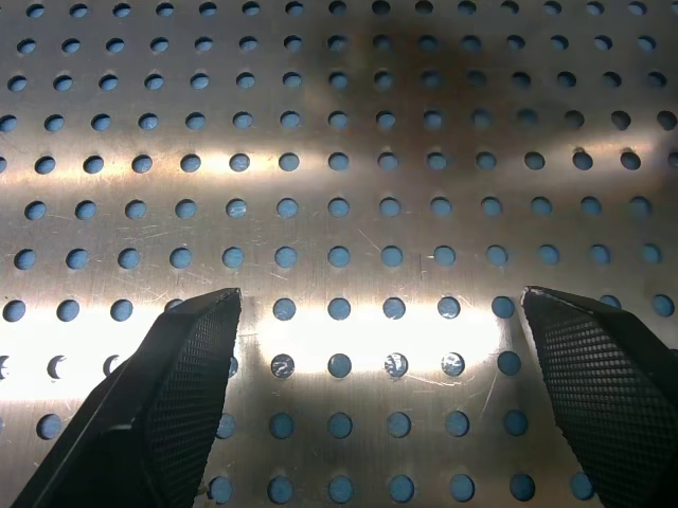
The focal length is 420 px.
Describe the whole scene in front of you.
You are looking at a shiny, lightly scratched metal surface covered with rows of round holes, with blue showing through many of them. Bright bands of reflected light run across the metal. Your two black, textured gripper fingers reach in from the lower left and lower right, with nothing held between them.
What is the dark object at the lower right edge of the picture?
A black gripper finger
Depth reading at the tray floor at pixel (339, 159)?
The tray floor at pixel (339, 159) sits about 13.6 centimeters away.
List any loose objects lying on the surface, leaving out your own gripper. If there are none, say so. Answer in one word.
None
